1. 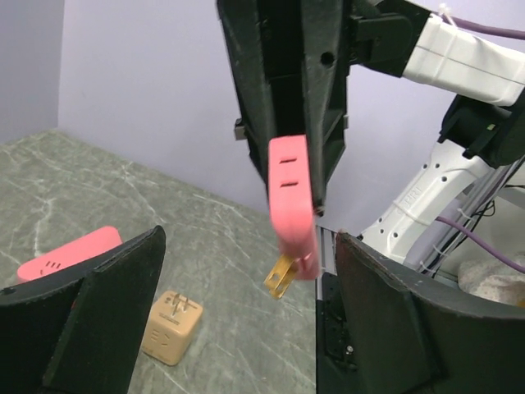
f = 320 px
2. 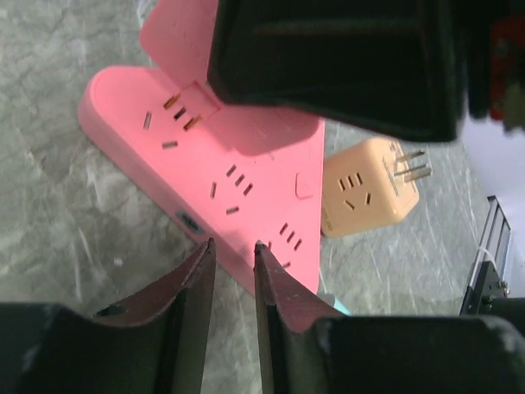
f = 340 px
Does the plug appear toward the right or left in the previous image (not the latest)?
Left

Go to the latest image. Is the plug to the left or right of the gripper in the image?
Right

